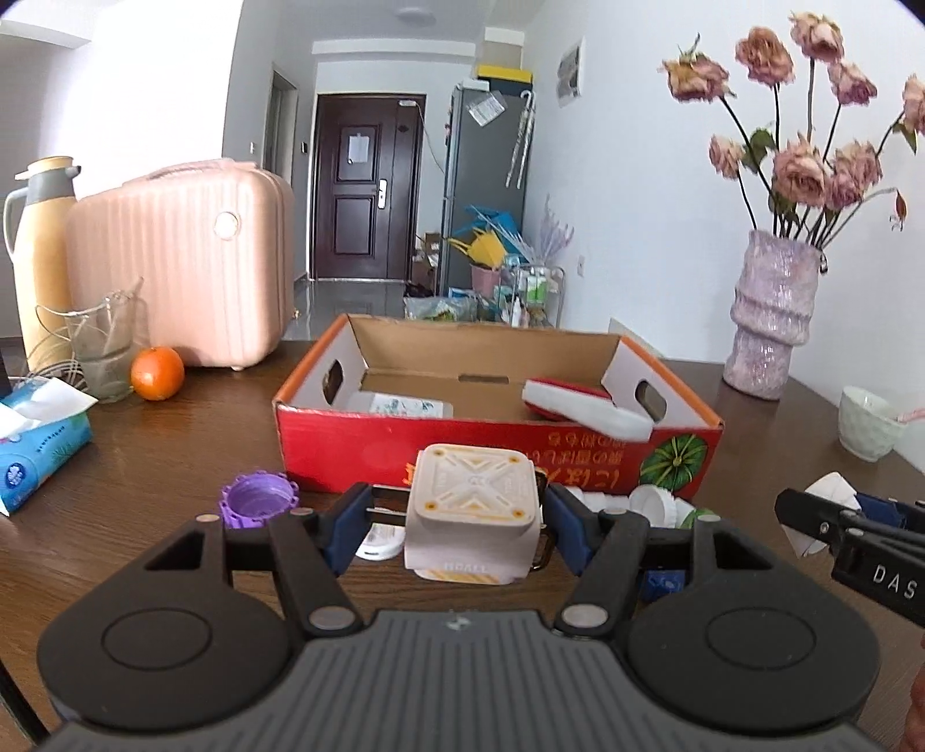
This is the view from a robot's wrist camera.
farther object (the brown table seen at x=191, y=440 | the purple cap seen at x=258, y=499): The brown table.
camera range to the beige square box seen at x=472, y=512: 124 mm.
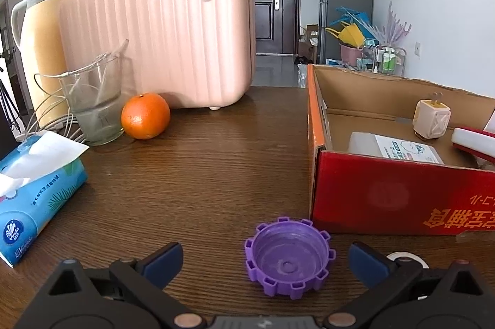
farther object (the table seen at x=197, y=170 | the purple cap seen at x=289, y=267): The table.
